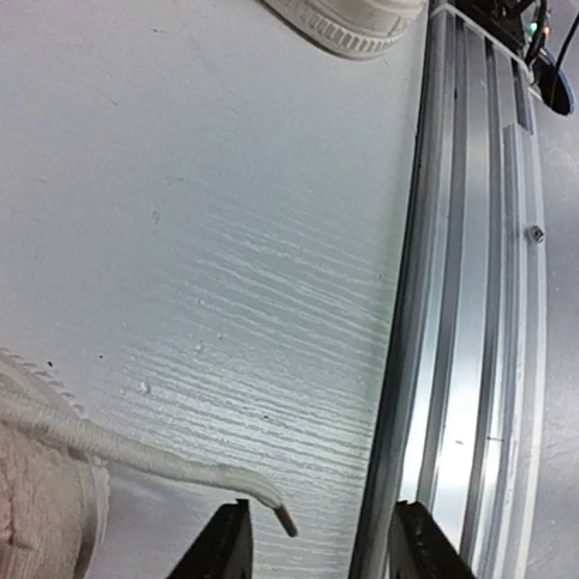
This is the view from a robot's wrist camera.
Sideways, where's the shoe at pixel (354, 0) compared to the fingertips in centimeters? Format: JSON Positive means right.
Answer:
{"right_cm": 1.2}
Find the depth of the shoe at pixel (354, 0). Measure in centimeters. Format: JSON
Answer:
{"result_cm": 21.3}
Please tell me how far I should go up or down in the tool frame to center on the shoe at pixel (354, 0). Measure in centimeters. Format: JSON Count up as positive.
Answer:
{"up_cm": 12.1}
